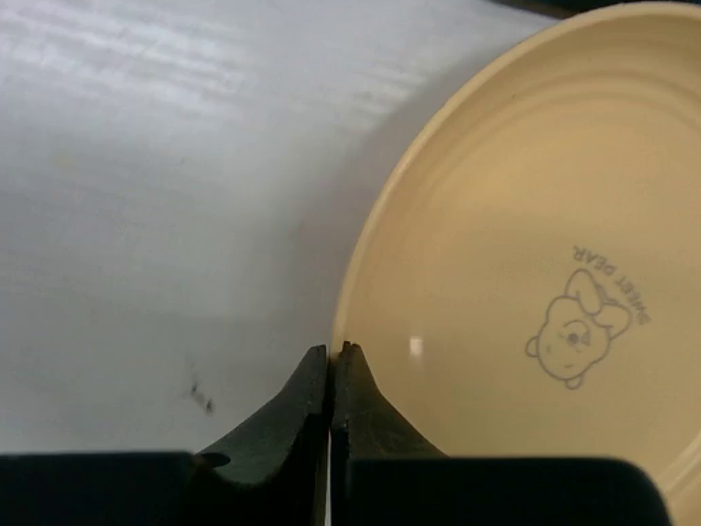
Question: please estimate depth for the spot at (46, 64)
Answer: 15.9 centimetres

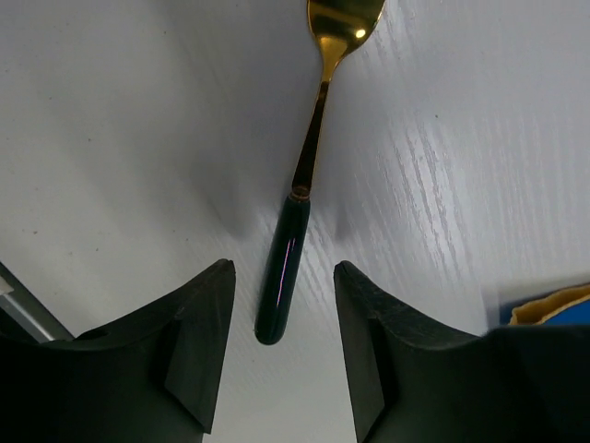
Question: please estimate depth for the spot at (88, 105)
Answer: 13.3 centimetres

